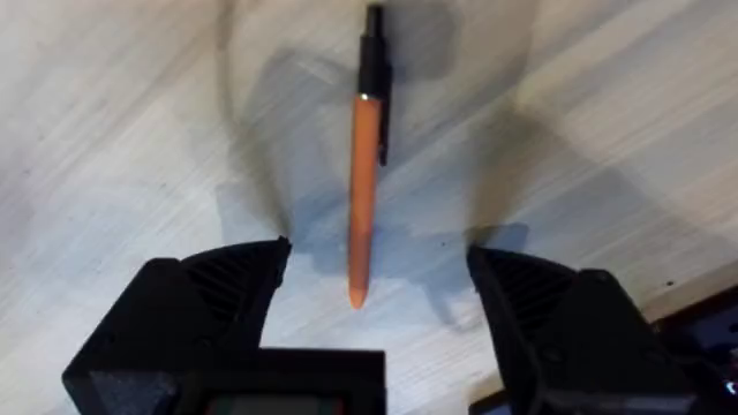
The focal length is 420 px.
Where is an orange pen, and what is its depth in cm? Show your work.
Location: (363, 183)
Endpoints: (350, 155), (386, 157)
Span in the image = √((386 - 350)² + (157 - 155)²) = 36 px
True span ≈ 1.6 cm
Depth = focal length × true span / span in the image = 420 × 1.6 / 36 = 18.7 cm
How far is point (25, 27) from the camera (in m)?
0.170
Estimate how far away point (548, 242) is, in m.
0.212
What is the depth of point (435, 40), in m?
0.165
